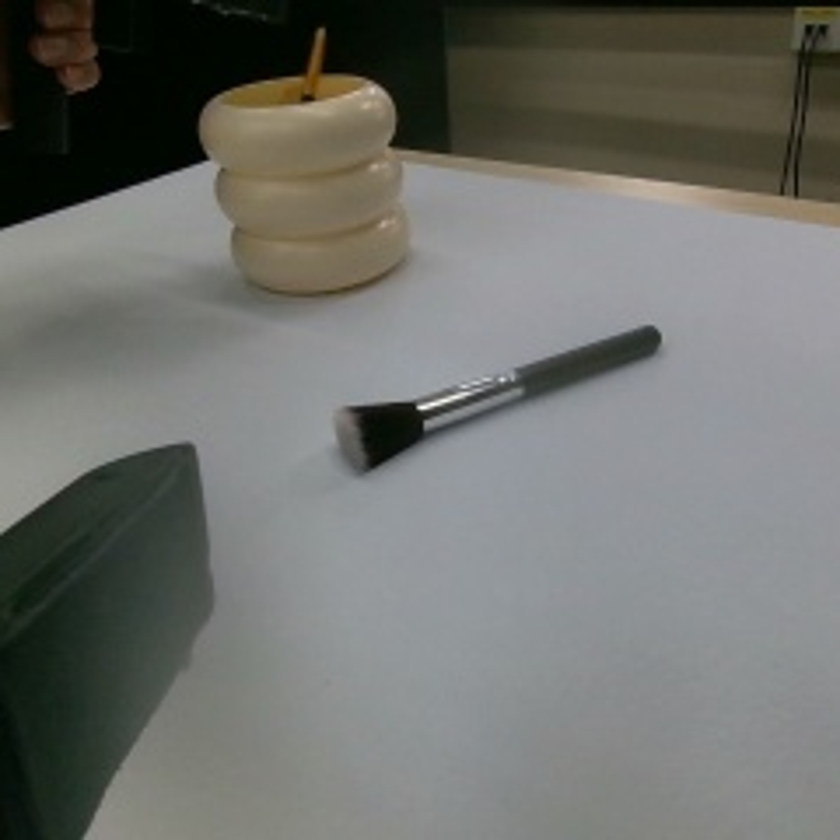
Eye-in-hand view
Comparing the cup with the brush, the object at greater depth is the cup.
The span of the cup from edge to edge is 0.096 meters.
